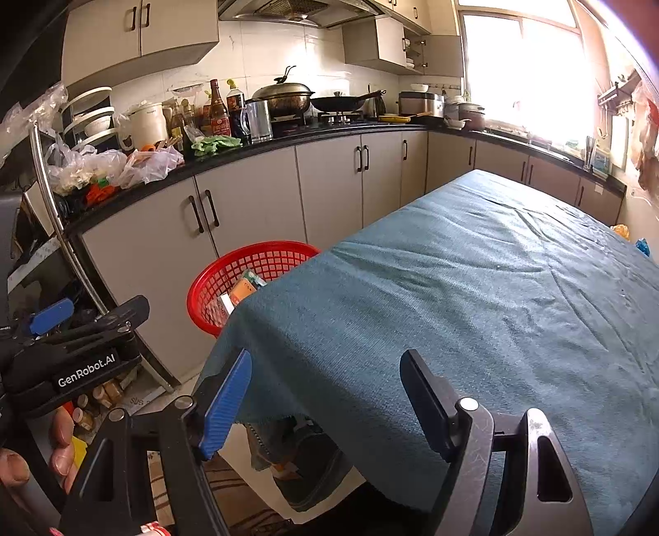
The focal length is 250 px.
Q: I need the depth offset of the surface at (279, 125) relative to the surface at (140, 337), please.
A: 12.6in
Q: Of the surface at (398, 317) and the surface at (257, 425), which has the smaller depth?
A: the surface at (398, 317)
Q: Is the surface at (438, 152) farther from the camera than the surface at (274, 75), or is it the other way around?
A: the surface at (438, 152)
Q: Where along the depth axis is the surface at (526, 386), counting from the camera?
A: 4.6in
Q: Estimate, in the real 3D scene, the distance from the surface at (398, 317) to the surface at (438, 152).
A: 67.3in
